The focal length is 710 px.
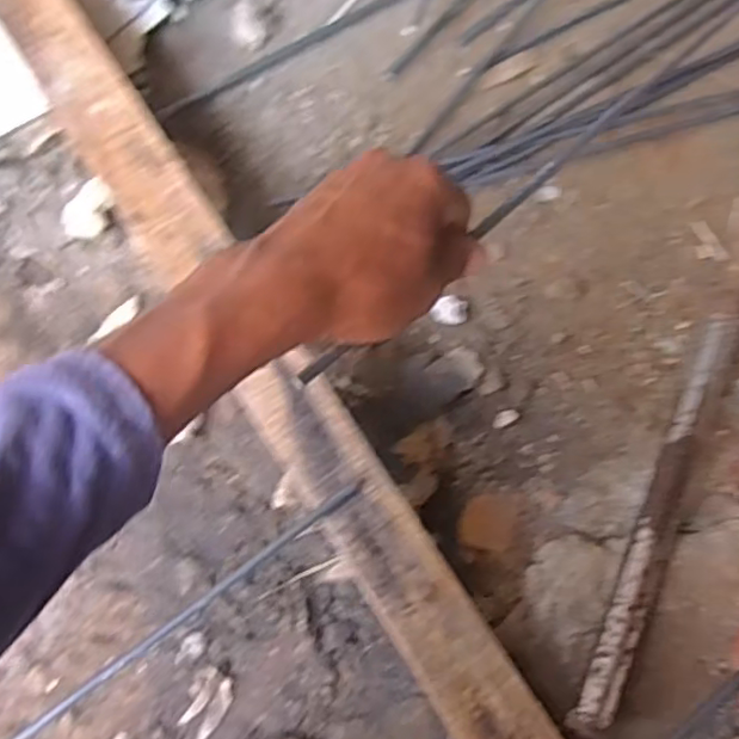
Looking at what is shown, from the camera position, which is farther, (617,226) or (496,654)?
(617,226)

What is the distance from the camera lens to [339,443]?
48.6 cm

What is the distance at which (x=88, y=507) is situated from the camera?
0.223 m

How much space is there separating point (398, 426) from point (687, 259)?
0.975ft

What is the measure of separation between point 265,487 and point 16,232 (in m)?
0.286

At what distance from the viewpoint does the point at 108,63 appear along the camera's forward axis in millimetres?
546

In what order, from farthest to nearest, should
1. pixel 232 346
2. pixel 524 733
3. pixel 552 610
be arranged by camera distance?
1. pixel 552 610
2. pixel 524 733
3. pixel 232 346

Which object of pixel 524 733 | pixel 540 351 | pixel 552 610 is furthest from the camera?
pixel 540 351

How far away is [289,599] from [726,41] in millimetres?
616

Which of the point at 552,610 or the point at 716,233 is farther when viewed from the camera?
the point at 716,233

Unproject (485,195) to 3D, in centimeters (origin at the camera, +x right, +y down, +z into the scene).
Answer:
(10.0, -15.0, 61.8)

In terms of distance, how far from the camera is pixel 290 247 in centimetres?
28.1

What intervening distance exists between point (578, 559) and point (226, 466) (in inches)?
10.74

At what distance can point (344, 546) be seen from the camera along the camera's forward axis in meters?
0.471

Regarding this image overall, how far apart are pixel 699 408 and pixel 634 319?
11.5 cm

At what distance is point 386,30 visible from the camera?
2.083ft

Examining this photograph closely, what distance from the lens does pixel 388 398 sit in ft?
1.912

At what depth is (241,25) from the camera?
0.618 metres

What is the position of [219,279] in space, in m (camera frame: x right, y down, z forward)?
(-0.055, -0.033, 0.264)

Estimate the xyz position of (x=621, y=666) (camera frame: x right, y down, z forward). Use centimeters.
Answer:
(16.2, 19.1, 45.0)

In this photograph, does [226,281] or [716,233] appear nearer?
[226,281]

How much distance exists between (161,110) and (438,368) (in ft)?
1.039

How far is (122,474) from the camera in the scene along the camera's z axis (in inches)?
9.04
